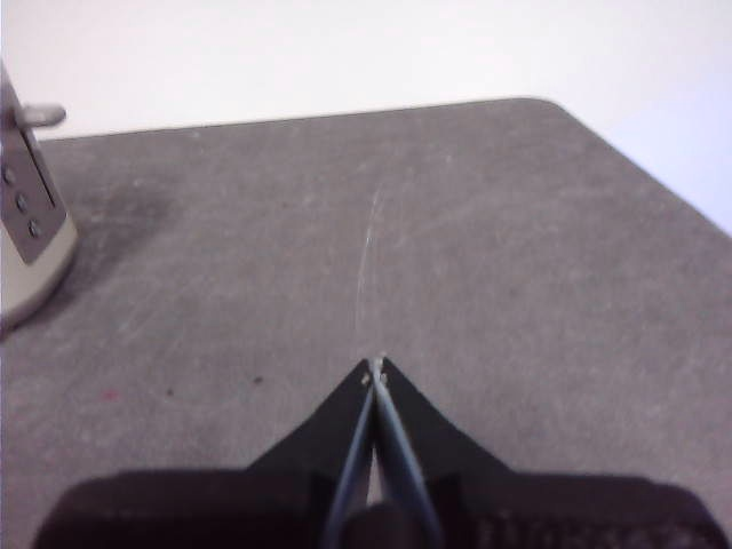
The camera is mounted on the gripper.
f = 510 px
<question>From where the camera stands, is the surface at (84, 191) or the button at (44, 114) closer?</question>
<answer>button at (44, 114)</answer>
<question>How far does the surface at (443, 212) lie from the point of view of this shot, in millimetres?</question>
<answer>478</answer>
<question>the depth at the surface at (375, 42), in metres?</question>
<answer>0.699</answer>
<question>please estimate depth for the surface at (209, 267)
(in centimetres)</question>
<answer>42.5</answer>
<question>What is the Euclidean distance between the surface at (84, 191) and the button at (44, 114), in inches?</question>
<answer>9.1</answer>
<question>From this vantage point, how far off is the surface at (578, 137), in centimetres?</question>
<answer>61.1</answer>
